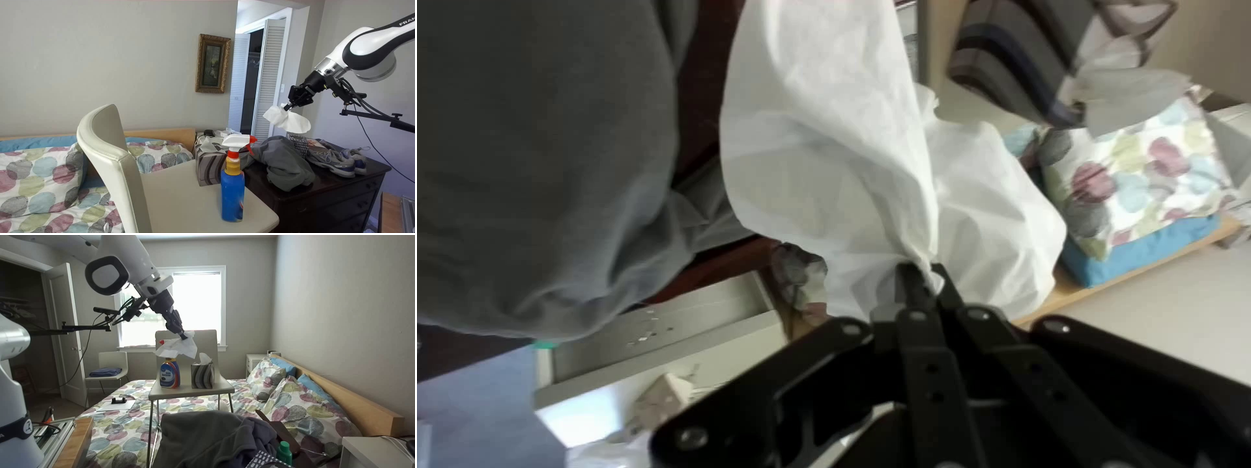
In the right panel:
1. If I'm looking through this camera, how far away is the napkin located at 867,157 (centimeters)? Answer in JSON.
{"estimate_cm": 15.6}
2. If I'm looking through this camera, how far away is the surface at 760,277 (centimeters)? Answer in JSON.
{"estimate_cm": 118.2}
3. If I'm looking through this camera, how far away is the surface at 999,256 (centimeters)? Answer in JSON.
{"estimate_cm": 16.5}
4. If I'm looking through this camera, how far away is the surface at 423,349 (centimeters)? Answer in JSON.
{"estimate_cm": 52.8}
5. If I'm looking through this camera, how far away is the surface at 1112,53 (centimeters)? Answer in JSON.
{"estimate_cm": 40.0}
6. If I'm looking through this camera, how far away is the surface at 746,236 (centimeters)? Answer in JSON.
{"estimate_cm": 65.5}
